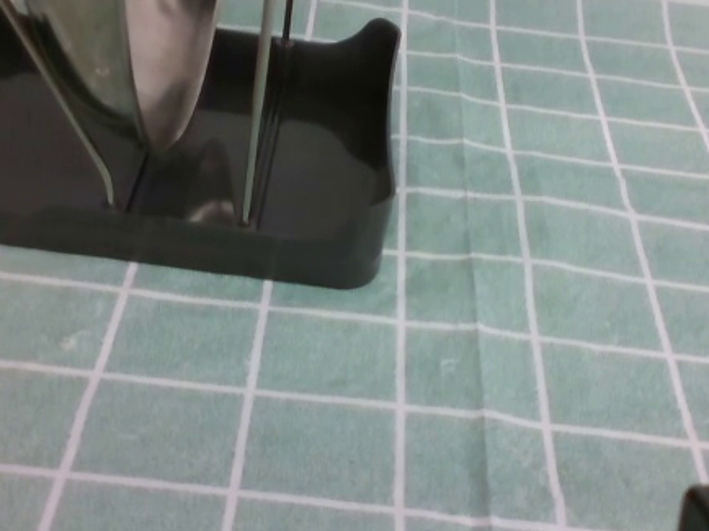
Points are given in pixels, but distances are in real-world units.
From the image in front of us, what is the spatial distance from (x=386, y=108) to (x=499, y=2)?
15.6 cm

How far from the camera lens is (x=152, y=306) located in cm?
34.0

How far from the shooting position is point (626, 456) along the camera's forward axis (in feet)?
1.044

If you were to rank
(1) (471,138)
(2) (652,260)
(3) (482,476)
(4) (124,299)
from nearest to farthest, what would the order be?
(3) (482,476), (4) (124,299), (2) (652,260), (1) (471,138)

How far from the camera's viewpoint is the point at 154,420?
0.996 ft

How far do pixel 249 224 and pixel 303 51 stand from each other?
0.108 meters

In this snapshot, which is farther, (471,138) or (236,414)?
(471,138)

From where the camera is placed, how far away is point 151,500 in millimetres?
282

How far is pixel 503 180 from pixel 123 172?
15.9cm

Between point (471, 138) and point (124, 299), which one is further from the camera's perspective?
point (471, 138)

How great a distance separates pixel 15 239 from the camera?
352mm

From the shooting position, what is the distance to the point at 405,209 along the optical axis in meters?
0.400

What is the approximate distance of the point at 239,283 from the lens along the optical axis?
355 millimetres

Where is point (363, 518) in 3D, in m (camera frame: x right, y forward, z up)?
(0.003, 0.286, -0.074)

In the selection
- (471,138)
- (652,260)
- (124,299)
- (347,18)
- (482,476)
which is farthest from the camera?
(347,18)

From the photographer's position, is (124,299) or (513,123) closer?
(124,299)

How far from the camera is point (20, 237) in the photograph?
0.352m

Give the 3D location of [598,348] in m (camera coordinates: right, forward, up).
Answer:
(0.087, 0.354, -0.030)

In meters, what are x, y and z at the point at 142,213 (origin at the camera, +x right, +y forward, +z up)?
(-0.081, 0.383, 0.020)

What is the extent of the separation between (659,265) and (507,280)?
66mm

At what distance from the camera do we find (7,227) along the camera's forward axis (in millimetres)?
350

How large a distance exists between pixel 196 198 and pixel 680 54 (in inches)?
11.20

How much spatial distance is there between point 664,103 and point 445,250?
6.91 inches
